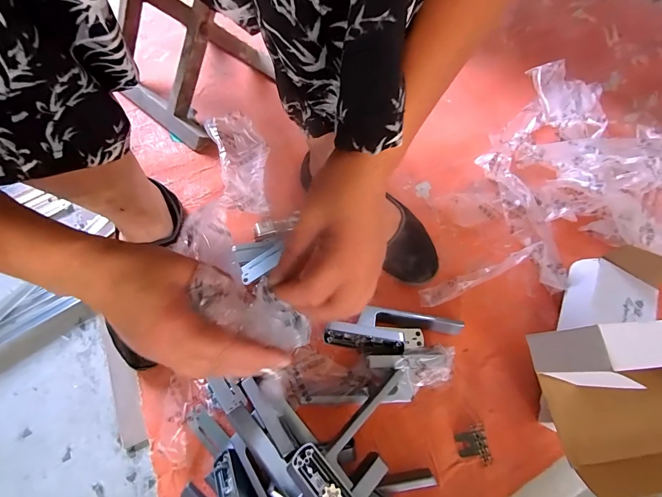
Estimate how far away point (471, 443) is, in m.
0.394
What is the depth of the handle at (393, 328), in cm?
43.9
